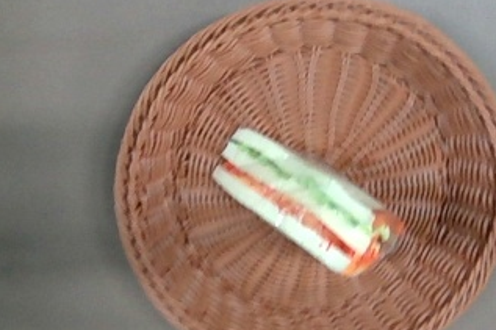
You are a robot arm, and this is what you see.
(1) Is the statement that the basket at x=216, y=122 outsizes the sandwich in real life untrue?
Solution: no
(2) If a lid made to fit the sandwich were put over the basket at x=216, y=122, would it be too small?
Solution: yes
